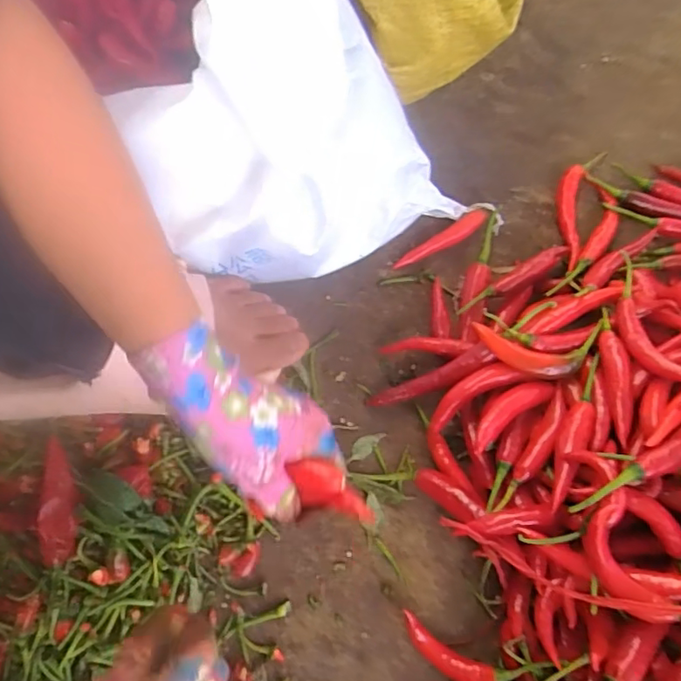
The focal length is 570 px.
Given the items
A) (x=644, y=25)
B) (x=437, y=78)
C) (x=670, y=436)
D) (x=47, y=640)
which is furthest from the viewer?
(x=644, y=25)

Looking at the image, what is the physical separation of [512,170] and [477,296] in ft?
0.464

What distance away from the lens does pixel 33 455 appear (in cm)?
43.4

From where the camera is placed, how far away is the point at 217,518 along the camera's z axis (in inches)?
17.71

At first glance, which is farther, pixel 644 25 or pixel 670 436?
pixel 644 25

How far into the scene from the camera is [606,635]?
374mm

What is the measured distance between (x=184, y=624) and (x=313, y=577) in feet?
0.530

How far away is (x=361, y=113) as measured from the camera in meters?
0.431

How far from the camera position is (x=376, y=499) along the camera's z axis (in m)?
0.467

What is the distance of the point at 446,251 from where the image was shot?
520 millimetres

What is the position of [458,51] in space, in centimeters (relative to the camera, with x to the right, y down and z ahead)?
(9.5, -23.3, 46.2)

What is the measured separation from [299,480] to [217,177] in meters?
0.179

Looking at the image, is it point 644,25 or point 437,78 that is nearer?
point 437,78

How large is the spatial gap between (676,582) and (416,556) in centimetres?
18.1

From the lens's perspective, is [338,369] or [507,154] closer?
[338,369]

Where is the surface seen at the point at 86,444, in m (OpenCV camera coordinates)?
(-0.195, 0.080, 0.441)

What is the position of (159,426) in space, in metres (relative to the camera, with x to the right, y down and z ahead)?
(-0.143, 0.068, 0.453)

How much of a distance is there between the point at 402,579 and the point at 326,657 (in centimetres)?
8.1

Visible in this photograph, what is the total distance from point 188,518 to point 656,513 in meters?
0.329

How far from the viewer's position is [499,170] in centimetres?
54.1

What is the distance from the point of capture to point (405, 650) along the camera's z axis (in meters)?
0.442

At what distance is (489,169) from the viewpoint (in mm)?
541

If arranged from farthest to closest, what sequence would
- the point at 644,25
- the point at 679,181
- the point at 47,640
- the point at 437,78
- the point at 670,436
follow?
the point at 644,25, the point at 679,181, the point at 437,78, the point at 47,640, the point at 670,436
